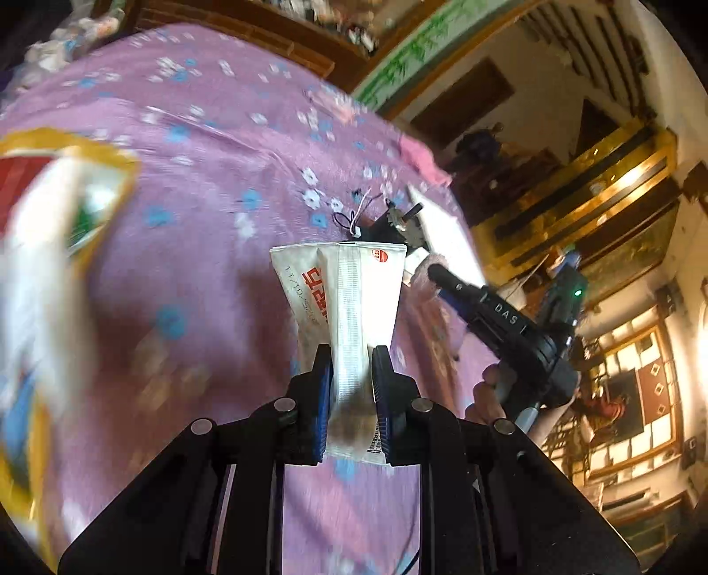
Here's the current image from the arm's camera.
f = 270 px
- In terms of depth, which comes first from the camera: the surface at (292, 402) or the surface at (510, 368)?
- Going with the surface at (292, 402).
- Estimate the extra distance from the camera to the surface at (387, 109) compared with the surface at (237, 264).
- The surface at (387, 109) is farther by 94.3 centimeters.
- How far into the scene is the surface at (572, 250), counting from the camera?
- The camera is 197.5 centimeters from the surface at (572, 250).
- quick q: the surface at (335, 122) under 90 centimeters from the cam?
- Yes
